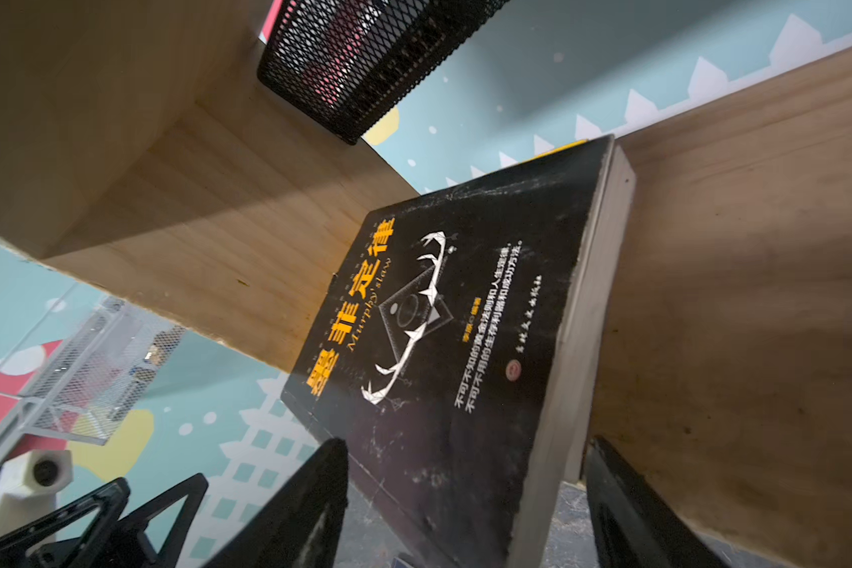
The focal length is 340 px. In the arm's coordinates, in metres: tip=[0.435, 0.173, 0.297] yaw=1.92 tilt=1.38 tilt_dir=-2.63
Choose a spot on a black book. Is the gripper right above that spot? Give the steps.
Black book: pixel (462, 345)
Spot straight below the gripper: (487, 474)
Gap right in the image ≈ -0.005 m
Gap up in the image ≈ 0.043 m
Image right, in the arm's axes = (cos(yaw), sin(yaw)) = (cos(1.92), sin(1.92)) = (-0.342, 0.940)
Image up, in the arm's axes = (-sin(yaw), cos(yaw)) = (-0.940, -0.342)
Move = gap right · image right + gap up · image up = -0.005 · (-0.342, 0.940) + 0.043 · (-0.940, -0.342) = (-0.039, -0.019) m
Goal = tip + move = (0.435, 0.173) + (-0.039, -0.019) = (0.396, 0.154) m
Length of the move = √((-0.039)² + (-0.019)²) = 0.043 m
Lined up (within 0.02 m)? 0.043 ≥ 0.02, so no
